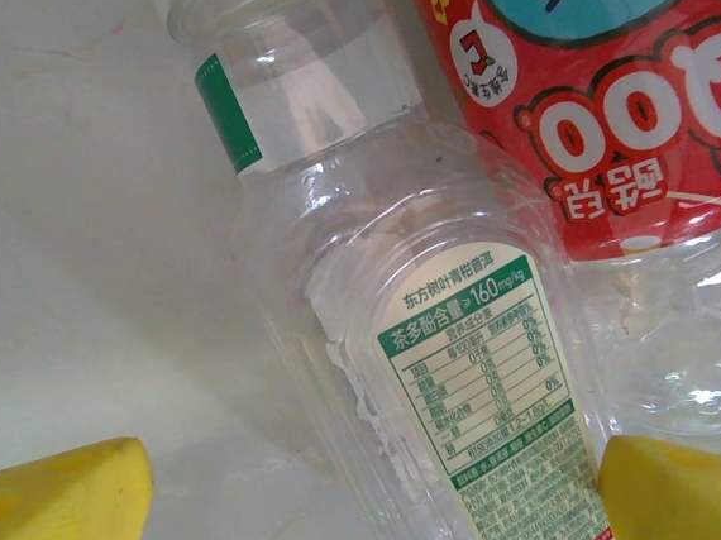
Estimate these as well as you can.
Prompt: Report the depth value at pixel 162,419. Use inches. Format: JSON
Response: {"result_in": 5.2}

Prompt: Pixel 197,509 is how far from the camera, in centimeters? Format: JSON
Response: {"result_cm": 13.6}

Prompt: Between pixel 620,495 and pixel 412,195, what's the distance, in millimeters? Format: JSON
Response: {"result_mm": 65}

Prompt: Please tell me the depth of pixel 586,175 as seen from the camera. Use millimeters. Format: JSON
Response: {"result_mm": 91}

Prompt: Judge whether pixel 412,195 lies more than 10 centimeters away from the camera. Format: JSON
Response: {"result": false}

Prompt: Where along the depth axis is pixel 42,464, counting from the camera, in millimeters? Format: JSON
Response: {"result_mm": 80}

